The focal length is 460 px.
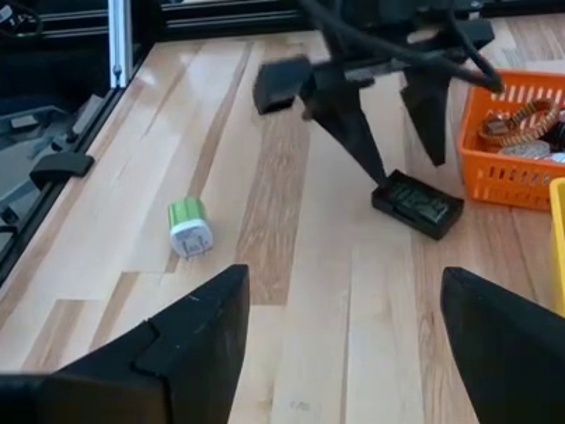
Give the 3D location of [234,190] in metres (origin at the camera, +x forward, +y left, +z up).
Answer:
(0.403, 0.041, 0.019)

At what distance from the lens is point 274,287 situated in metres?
0.327

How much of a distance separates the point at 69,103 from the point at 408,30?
1.186 m

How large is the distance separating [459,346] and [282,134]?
0.369 m

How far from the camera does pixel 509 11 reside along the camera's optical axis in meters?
0.534

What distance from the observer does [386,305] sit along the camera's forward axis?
303mm

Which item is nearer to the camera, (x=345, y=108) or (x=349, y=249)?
(x=345, y=108)

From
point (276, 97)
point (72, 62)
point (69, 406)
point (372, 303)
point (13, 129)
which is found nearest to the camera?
point (69, 406)

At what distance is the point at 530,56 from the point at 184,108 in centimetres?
38.0

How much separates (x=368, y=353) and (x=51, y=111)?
128.4 cm

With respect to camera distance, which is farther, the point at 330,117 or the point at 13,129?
the point at 13,129

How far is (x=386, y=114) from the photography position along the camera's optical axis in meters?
0.443

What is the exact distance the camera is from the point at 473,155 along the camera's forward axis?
1.018ft

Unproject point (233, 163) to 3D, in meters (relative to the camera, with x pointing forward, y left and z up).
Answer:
(0.428, 0.045, 0.045)

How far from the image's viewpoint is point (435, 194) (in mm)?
344

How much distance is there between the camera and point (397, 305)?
30.1 cm

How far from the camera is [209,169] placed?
0.429 m

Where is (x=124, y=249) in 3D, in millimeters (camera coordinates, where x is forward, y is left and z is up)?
(375, 128, -30)

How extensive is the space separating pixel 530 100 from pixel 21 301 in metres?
0.434

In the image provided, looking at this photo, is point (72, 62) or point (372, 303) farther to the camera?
point (72, 62)

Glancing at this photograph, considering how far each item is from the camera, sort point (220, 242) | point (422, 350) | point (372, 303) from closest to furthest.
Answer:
point (422, 350), point (372, 303), point (220, 242)

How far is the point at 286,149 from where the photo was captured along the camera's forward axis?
0.431 m

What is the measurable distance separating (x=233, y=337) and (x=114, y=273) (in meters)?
0.296
